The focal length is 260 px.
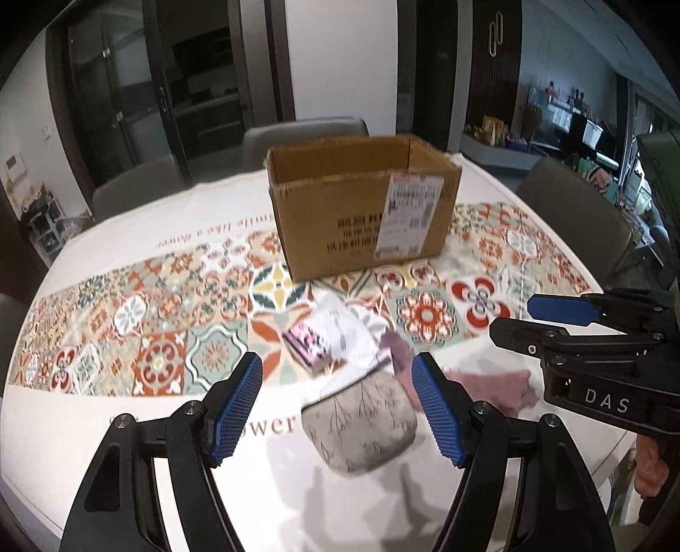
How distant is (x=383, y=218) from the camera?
12.16 inches

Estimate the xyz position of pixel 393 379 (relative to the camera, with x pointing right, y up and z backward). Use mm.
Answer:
(55, -88, -239)

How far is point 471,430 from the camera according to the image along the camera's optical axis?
0.214 ft

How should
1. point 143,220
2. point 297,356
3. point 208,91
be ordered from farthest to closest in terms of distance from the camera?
1. point 208,91
2. point 143,220
3. point 297,356

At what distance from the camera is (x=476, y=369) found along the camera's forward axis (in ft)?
0.88

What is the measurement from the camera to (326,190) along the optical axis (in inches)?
10.36

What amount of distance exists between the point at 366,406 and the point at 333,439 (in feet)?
0.15

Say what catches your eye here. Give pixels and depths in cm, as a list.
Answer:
- cardboard box [361, 212]: 29.6 cm
- grey pouch [361, 421]: 21.8 cm

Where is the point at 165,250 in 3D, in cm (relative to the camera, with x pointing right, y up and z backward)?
(-34.6, 7.7, -44.4)

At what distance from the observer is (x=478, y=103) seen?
6.027 ft

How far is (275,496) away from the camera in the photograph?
190mm

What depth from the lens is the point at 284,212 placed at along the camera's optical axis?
27.3cm

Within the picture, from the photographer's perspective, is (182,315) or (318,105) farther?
(318,105)

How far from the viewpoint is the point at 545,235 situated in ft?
1.42

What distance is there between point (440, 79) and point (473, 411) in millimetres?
3387

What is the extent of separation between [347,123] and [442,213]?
500mm

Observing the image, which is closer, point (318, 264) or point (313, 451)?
point (313, 451)

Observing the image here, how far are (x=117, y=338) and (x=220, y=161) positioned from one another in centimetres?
302.8
